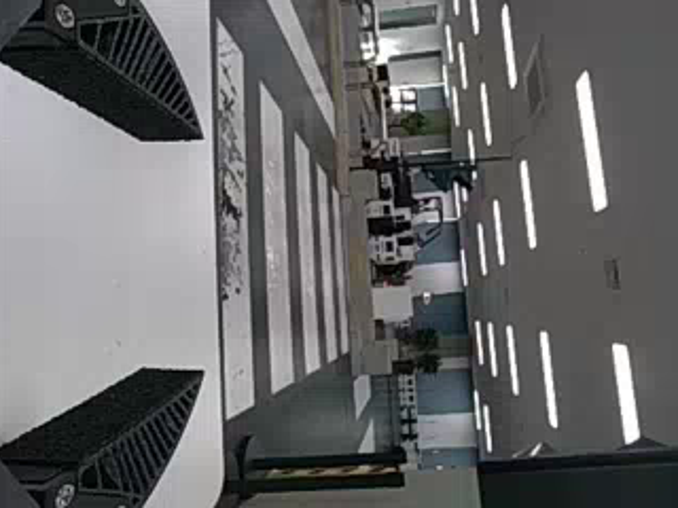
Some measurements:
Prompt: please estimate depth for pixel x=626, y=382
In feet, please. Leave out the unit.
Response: 12.0

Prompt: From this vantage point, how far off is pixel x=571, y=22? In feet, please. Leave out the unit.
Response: 14.1

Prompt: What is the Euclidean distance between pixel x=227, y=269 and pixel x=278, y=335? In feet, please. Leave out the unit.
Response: 3.2

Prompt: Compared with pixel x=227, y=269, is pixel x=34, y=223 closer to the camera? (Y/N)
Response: Y

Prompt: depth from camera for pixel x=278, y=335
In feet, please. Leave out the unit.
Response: 11.0

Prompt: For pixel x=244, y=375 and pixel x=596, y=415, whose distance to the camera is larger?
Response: pixel x=596, y=415

